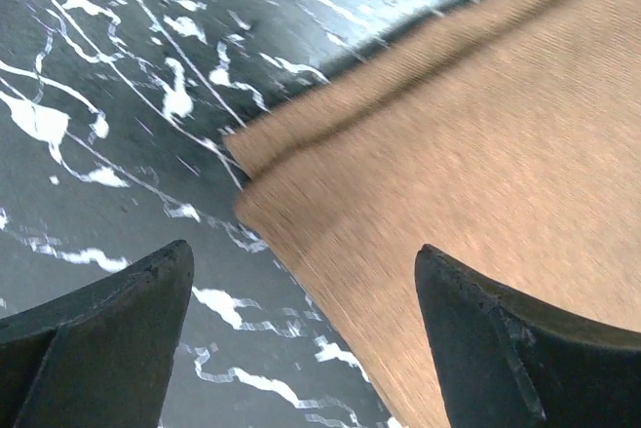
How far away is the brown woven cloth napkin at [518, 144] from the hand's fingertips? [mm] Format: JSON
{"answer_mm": 109}

